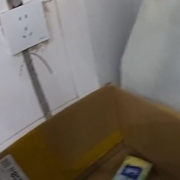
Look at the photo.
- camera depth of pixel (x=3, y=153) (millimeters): 235
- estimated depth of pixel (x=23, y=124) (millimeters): 405
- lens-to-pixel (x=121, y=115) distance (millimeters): 312
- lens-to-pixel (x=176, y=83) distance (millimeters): 204
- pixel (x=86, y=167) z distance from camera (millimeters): 313
